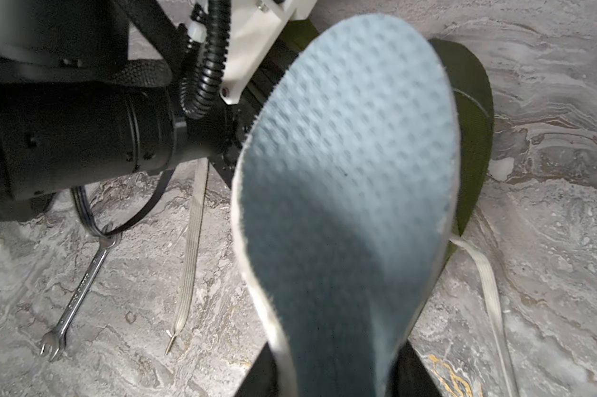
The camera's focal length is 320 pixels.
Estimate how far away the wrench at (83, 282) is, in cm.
33.0
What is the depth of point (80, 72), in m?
0.149
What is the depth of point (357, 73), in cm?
8.4
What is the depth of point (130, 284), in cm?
33.1
